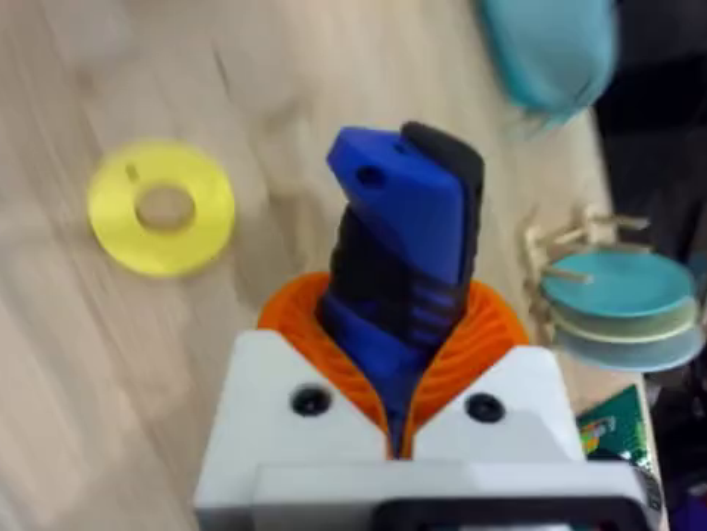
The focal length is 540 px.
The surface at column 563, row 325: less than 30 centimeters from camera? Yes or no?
No.

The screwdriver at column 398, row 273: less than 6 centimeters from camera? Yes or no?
No.

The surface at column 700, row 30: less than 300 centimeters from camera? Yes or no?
Yes.

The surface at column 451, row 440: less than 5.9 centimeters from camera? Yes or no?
No.

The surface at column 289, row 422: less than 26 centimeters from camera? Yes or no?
Yes.

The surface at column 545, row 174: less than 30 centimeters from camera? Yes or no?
No.

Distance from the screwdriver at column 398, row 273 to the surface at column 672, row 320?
34.4 centimeters.

